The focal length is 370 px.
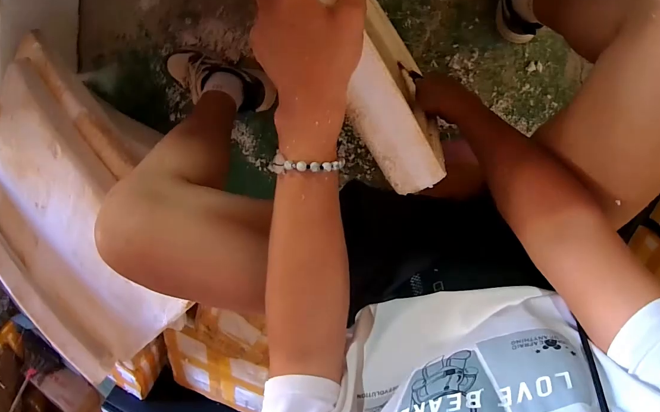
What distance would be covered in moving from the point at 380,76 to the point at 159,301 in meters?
0.578

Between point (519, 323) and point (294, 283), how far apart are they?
0.672 ft

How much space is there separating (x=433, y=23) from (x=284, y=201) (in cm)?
54.4

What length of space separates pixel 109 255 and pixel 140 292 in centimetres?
33.4

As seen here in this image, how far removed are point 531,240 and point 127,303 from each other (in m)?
0.712

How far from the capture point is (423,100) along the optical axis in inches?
20.38

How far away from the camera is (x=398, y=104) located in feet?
1.008

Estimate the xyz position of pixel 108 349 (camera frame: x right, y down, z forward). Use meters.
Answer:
(-0.553, 0.355, 0.727)

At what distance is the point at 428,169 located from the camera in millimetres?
329

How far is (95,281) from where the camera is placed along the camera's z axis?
624mm

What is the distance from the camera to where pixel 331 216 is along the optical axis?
319 mm

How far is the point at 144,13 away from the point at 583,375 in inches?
41.67

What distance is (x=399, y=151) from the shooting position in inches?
12.75

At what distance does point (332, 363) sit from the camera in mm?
341

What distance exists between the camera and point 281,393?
31.0cm

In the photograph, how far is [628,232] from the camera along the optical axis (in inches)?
28.63

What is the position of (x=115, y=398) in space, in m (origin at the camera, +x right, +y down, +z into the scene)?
(-0.933, 0.813, 1.189)

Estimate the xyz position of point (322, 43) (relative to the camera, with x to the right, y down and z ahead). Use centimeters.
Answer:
(-0.8, -12.3, 25.9)
